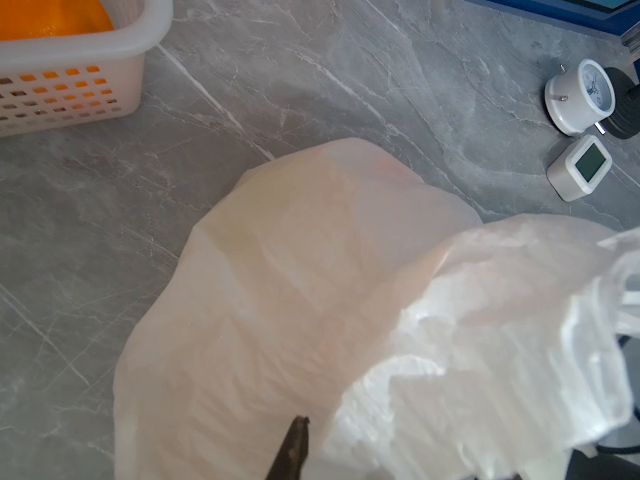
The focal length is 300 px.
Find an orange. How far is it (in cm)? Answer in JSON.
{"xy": [14, 19], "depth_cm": 17.3}
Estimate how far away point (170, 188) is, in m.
0.25
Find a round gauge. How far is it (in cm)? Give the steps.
Pixel: (597, 86)
Edges: (588, 64), (607, 110)
Size in pixels = √((607 − 588)² + (110 − 64)²) = 50 px
Real size ≈ 6.6 cm
Depth = focal length × real size / size in pixels = 300 × 6.6 / 50 = 39.6 cm
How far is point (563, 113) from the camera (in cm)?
42.1
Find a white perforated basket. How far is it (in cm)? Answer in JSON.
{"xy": [5, 88], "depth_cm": 16.8}
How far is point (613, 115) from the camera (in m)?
0.47
